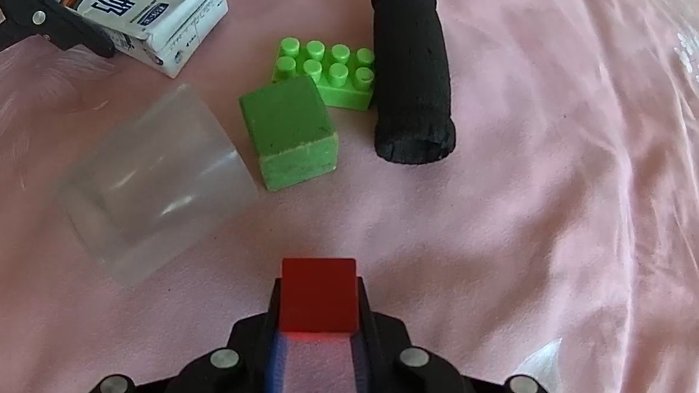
Pretend the robot grabs the black cloth roll and brings it to the pink cloth seen at (556,201). Does the gripper carry it left or right in the frame?
[A] left
[B] right
-> B
Toward which side of the frame must the green studded brick seen at (330,70) be moved to get to the pink cloth seen at (556,201)? Choose left or right.
[A] left
[B] right
-> B
In the picture, would the green cube seen at (289,132) be moved right or left to get to the black cloth roll?
[A] right
[B] left
-> A
In the image, is the green studded brick seen at (330,70) up or down from the pink cloth seen at (556,201)?
[A] up
[B] down
-> A
The red cube seen at (318,302) is the target. Which way does the pink cloth seen at (556,201) have to move in the image to reach it, right or left?
[A] left
[B] right
-> A
